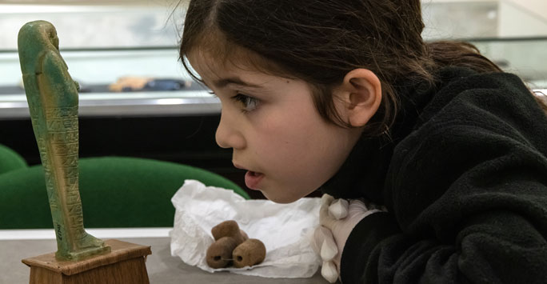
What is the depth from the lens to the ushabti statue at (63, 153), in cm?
99.8
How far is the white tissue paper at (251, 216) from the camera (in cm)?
121.7
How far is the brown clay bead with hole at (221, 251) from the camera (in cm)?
113.3
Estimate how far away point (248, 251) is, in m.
1.131
